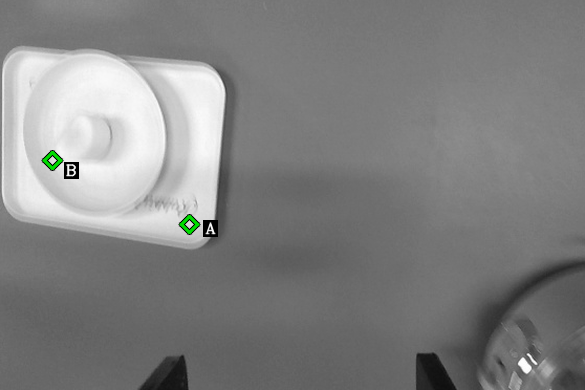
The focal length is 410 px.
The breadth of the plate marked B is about 19 centimeters.
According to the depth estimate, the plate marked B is 53 centimeters from the camera.
